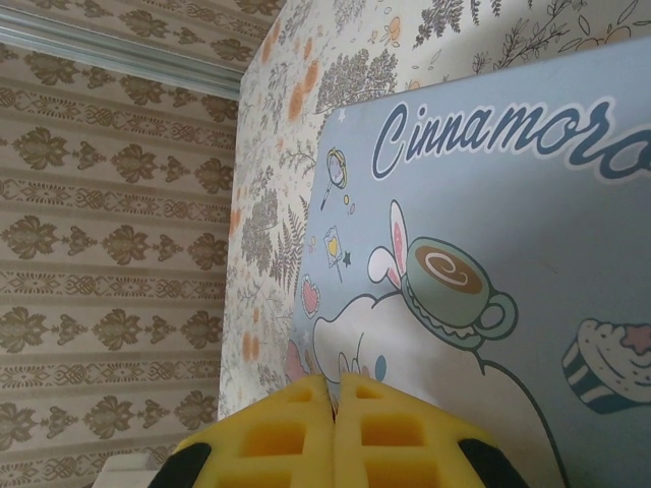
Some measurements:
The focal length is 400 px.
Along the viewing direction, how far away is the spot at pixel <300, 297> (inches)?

6.8 inches

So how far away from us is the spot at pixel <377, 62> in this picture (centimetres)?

28.1 centimetres

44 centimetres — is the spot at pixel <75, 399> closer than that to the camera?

no

